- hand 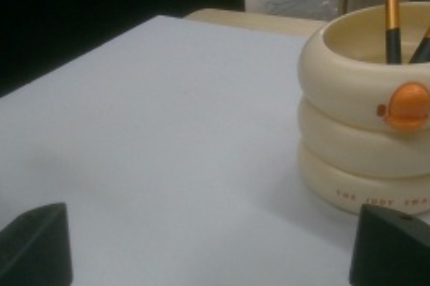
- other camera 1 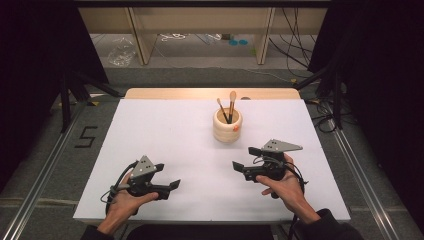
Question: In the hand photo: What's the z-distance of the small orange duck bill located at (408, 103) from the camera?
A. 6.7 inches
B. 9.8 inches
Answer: A

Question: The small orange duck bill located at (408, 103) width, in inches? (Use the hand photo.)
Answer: 0.7 inches

